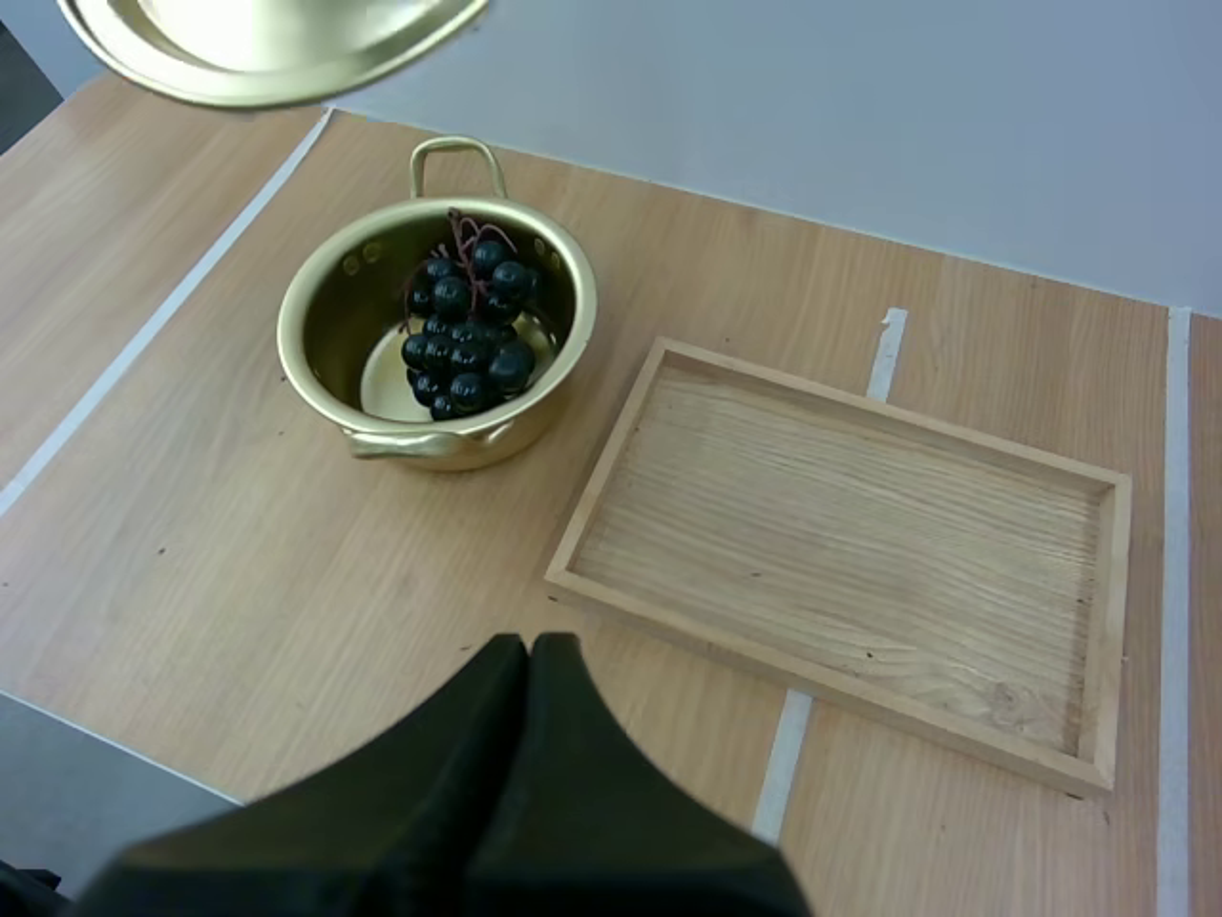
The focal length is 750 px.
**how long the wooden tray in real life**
about 25.9 centimetres

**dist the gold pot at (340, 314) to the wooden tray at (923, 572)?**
about 34.4 centimetres

